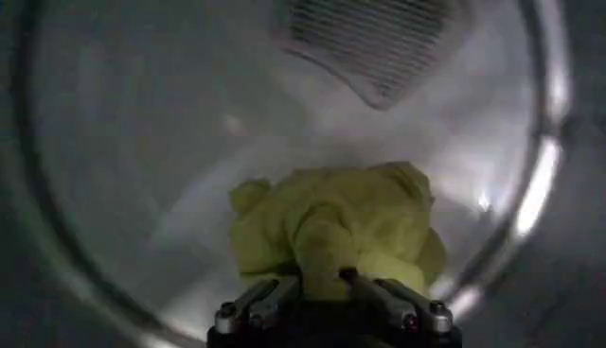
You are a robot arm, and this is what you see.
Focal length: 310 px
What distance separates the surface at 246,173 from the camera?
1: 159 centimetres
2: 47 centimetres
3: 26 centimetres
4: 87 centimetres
3
